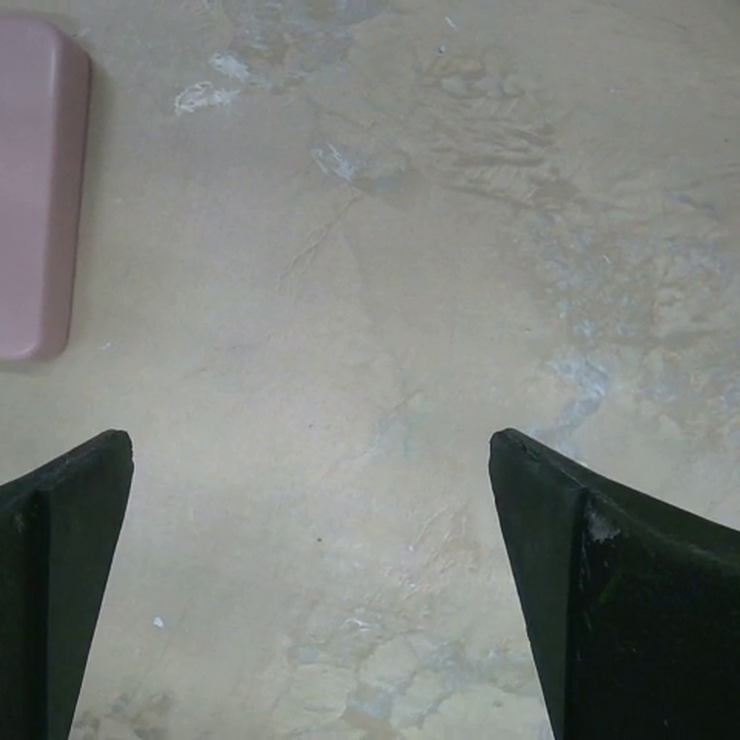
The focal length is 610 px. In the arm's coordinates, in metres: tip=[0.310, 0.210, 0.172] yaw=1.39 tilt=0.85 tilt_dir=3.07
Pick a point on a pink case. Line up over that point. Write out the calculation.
Pink case: pixel (6, 85)
Where the gripper would land: (351, 394)
Offset right in the picture: about -0.158 m
Offset up in the picture: about 0.149 m
Picture right, in the arm's axes = (cos(yaw), sin(yaw)) = (cos(1.39), sin(1.39)) = (0.180, 0.984)
Picture up, in the arm's axes = (-sin(yaw), cos(yaw)) = (-0.984, 0.180)
Move = offset right * picture right + offset up * picture up = -0.158 * (0.180, 0.984) + 0.149 * (-0.984, 0.180) = (-0.175, -0.129) m
Goal = tip + move = (0.310, 0.210) + (-0.175, -0.129) = (0.135, 0.081) m
Length of the move = sqrt((-0.175)^2 + (-0.129)^2) = 0.217 m
Already lined up (within 0.02 m)? 0.217 >= 0.02, so no
